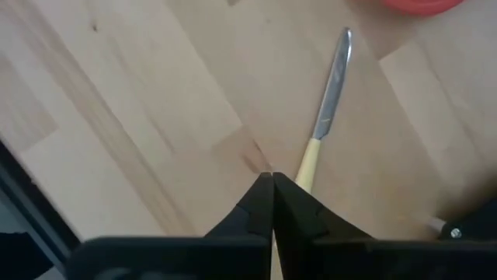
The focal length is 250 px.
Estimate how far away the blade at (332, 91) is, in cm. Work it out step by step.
True size ≈ 10.4 cm
Endpoints: (320, 139), (349, 30)
Apparent size = √((349 − 320)² + (139 − 30)²) = 113 px
Distance from the camera = focal length × true size ÷ apparent size = 250 × 10.4 ÷ 113 = 23.0 cm
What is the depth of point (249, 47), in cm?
22.6
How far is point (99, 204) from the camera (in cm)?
23.5
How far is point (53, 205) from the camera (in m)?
0.23
